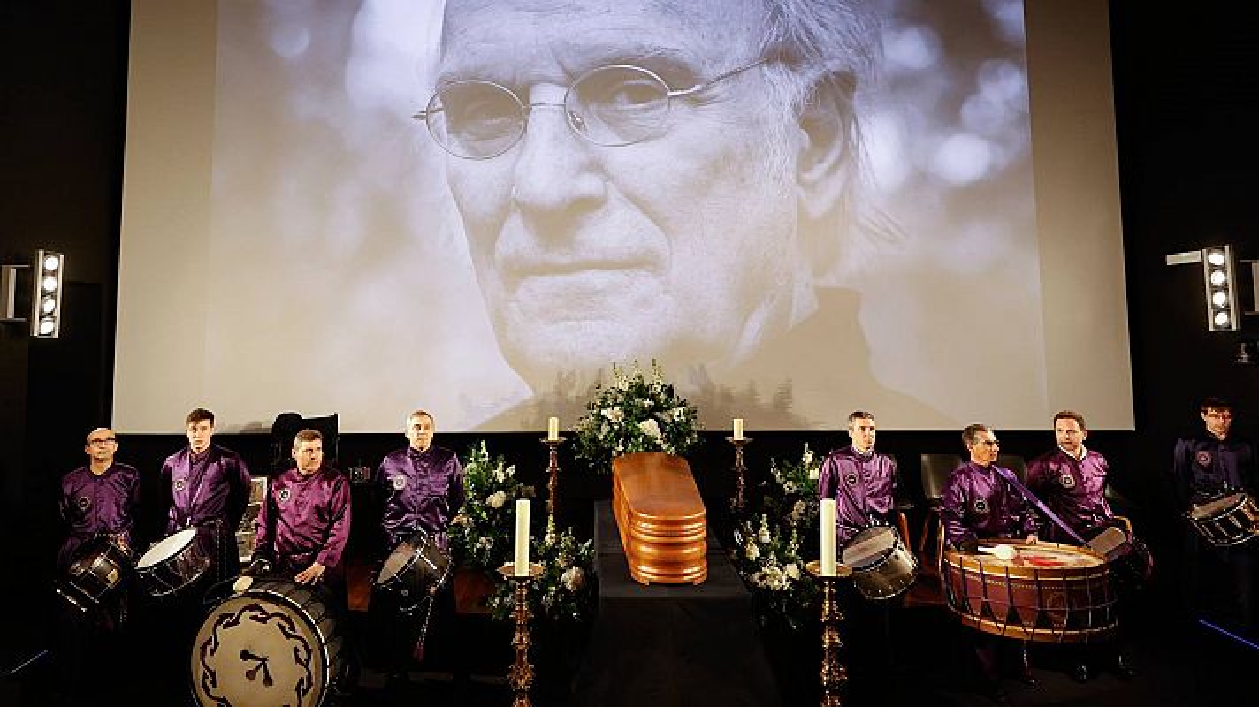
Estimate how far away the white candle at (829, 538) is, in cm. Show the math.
Endpoints: (828, 498), (829, 577)
Physical size ≈ 31.0 cm
Size in the image = √((829 − 828)² + (577 − 498)²) = 79 px
Focal length ≈ 720 px
Distance from the camera = focal length × physical size ÷ size in the image = 720 × 31.0 ÷ 79 = 282.5 cm
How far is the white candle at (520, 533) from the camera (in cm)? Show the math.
Endpoints: (522, 498), (521, 577)
Physical size ≈ 30.9 cm
Size in the image = √((522 − 521)² + (577 − 498)²) = 79 px
Distance from the camera = focal length × physical size ÷ size in the image = 720 × 30.9 ÷ 79 = 281.6 cm
